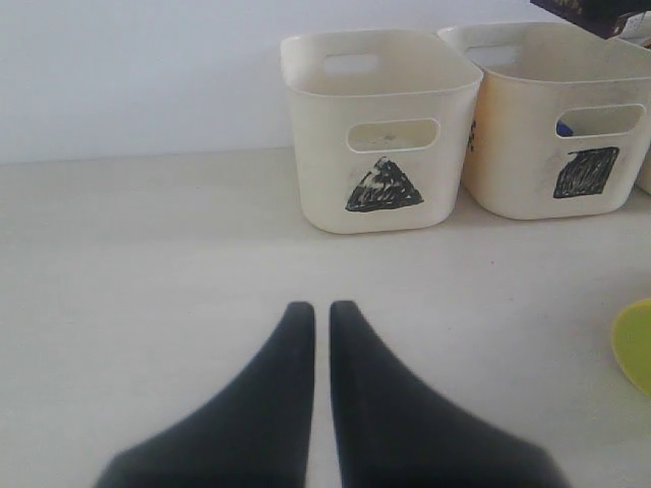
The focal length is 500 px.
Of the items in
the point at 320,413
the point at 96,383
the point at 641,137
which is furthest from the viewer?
the point at 641,137

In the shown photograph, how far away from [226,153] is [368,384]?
2.025ft

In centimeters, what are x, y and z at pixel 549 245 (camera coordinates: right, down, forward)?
(20.8, 2.2, 46.2)

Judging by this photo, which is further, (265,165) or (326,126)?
(265,165)

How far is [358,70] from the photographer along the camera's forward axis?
0.631 meters

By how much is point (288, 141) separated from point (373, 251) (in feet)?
0.888

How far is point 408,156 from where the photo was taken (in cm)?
43.6

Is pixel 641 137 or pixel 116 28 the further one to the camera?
pixel 116 28

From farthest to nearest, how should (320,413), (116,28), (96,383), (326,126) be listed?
(116,28) > (326,126) > (96,383) > (320,413)

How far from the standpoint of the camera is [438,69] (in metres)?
0.547

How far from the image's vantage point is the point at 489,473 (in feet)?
0.166

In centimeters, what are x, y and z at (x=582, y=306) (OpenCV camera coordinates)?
(20.0, 6.6, 39.1)

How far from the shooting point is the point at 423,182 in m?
0.455

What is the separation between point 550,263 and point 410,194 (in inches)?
5.29

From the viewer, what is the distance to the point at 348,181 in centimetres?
44.6

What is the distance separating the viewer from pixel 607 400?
1.036 feet

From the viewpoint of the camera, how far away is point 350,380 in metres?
0.080

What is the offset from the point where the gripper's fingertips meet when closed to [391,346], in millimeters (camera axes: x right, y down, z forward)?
(47, 57, 240)

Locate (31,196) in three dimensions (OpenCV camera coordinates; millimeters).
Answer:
(-331, -28, 574)

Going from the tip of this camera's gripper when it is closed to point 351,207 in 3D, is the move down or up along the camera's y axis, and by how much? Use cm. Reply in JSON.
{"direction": "up", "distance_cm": 4.4}

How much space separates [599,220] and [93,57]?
58.4 cm

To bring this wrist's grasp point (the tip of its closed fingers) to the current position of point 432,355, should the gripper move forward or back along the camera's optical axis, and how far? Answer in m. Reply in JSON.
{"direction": "forward", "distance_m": 0.231}

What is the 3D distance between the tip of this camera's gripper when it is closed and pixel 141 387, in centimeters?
25.9

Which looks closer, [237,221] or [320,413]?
[320,413]

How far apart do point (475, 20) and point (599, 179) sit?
267 mm

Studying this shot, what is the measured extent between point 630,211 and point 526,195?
0.402ft

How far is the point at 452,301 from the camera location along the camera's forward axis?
398 millimetres
